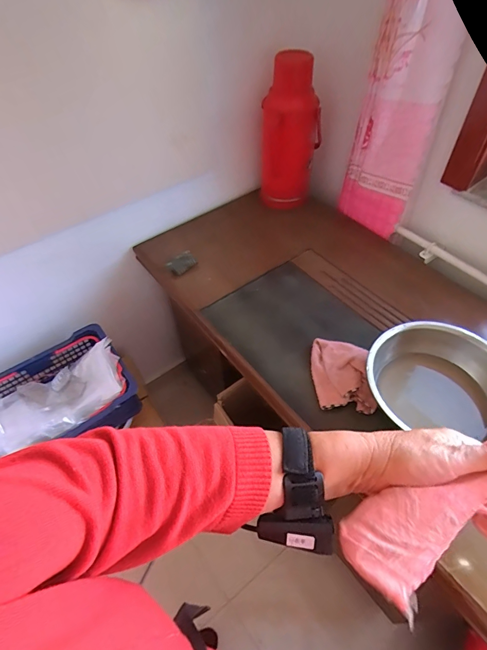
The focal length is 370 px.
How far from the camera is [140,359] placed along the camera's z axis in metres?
1.40

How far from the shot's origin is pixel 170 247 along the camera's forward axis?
1132 mm

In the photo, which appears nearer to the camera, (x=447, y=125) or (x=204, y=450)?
(x=204, y=450)

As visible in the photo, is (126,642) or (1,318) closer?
(126,642)

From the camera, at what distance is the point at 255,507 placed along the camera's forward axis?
31.1 cm

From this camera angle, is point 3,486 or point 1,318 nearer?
point 3,486

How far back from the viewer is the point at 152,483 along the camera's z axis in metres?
0.28

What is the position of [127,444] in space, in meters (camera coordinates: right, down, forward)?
(-0.089, 0.092, 0.288)

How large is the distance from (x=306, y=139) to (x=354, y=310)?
48.6 centimetres

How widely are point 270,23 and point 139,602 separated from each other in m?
1.17

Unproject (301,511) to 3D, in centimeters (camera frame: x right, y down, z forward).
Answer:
(5.2, 16.6, 33.2)

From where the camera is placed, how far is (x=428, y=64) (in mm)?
747

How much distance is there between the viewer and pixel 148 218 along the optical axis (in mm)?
1040

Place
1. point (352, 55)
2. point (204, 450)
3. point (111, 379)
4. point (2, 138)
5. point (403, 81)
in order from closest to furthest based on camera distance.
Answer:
1. point (204, 450)
2. point (2, 138)
3. point (403, 81)
4. point (111, 379)
5. point (352, 55)

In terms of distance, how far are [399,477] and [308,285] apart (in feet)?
2.14

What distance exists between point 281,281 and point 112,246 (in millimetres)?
475

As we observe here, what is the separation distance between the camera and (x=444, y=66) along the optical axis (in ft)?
2.46

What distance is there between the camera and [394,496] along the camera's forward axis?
12.62 inches

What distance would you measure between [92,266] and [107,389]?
0.35m

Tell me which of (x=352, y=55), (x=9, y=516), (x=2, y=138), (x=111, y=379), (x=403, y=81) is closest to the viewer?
(x=9, y=516)

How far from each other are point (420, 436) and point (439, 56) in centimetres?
78.2

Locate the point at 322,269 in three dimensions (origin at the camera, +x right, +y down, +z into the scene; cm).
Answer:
(21.2, -14.9, 100.1)

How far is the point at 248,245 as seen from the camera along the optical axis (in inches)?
39.45
